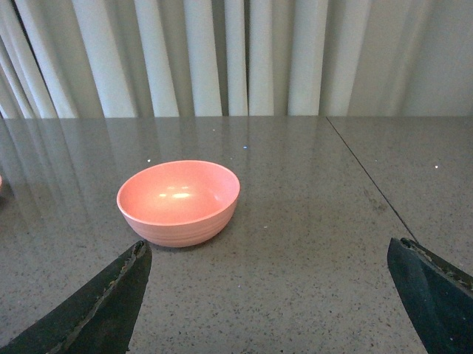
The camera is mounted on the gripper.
Please estimate how far the bowl near x=176, y=203 lies ahead of the gripper tips along its pointing axis. Measure in m. Roughly is fine.
Answer: 0.25 m
hmm, the bowl near x=176, y=203... left of my hand or right?
Answer: left
